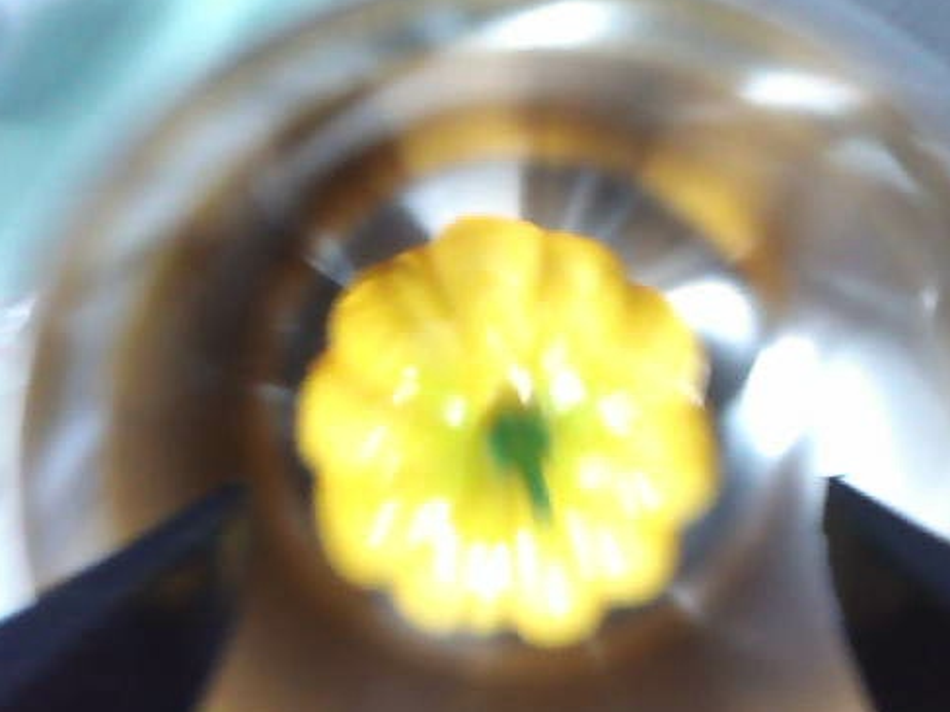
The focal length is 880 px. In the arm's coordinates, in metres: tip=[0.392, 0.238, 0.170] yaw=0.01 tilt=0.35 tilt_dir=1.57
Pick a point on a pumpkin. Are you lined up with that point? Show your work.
Pumpkin: pixel (509, 454)
Going straight down, the gripper lands at: (537, 462)
Error right in the picture ~ -0.005 m
Error up in the picture ~ 0.001 m
Picture right, in the arm's axes = (cos(yaw), sin(yaw)) = (cos(0.01), sin(0.01)) = (1.000, 0.010)
Picture up, in the arm's axes = (-sin(yaw), cos(yaw)) = (-0.010, 1.000)
Move = error right * picture right + error up * picture up = -0.005 * (1.000, 0.010) + 0.001 * (-0.010, 1.000) = (-0.005, 0.001) m
Goal = tip + move = (0.392, 0.238) + (-0.005, 0.001) = (0.387, 0.239) m
Distance to move = sqrt((-0.005)**2 + 0.001**2) = 0.005 m
Lined up (within 0.02 m)? 0.005 < 0.02, so yes
